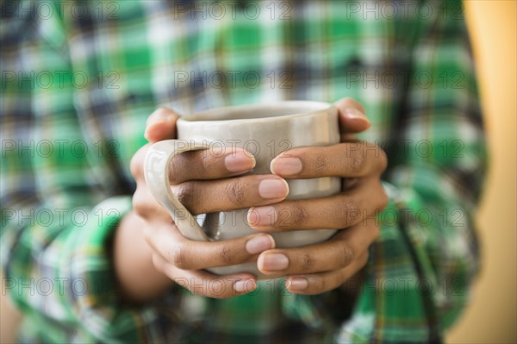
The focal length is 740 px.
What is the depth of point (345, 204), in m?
0.428
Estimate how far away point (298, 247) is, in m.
0.421
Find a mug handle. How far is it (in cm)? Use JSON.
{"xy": [164, 187], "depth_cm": 38.4}
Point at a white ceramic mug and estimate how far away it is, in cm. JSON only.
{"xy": [258, 142], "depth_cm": 39.4}
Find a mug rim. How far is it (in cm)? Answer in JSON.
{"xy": [256, 107], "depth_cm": 45.7}
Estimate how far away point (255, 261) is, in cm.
41.3
